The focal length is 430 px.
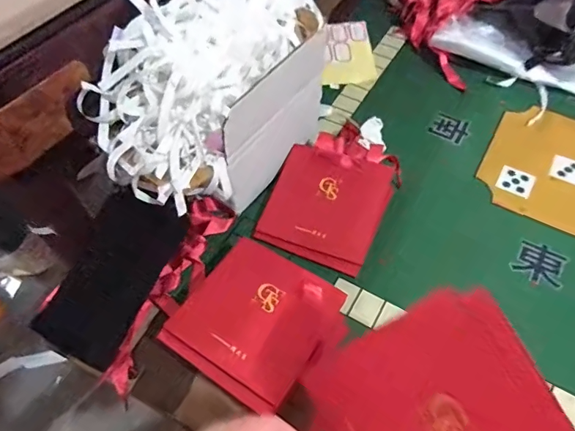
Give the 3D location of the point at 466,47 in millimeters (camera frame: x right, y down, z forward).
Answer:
(288, -268, 703)

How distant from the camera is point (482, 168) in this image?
0.611m

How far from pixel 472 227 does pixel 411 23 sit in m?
0.403

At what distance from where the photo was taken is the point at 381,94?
699 mm

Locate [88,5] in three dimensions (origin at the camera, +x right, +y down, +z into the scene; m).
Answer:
(-0.189, -0.200, 0.408)

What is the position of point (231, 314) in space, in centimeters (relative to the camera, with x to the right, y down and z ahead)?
(-6.0, 10.6, 44.9)

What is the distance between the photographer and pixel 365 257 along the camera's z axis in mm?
529

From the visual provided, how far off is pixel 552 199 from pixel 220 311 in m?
0.464

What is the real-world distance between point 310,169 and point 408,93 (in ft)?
0.815

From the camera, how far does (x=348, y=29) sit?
788 mm

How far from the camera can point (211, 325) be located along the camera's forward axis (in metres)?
0.442

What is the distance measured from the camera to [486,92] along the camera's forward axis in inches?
27.24

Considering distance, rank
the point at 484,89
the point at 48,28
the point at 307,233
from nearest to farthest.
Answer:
the point at 48,28 → the point at 307,233 → the point at 484,89

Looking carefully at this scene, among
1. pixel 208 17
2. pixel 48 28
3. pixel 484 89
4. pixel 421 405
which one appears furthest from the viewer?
pixel 484 89

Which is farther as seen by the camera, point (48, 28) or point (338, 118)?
point (338, 118)

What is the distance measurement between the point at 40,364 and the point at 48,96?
30.65 inches

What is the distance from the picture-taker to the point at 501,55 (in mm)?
697

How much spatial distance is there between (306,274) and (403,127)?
0.308 m

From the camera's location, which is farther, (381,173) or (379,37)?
(379,37)

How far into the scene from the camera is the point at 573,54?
68.3 centimetres

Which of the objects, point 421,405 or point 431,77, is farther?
point 431,77

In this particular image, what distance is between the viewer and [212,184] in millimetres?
476

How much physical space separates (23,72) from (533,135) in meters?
0.653
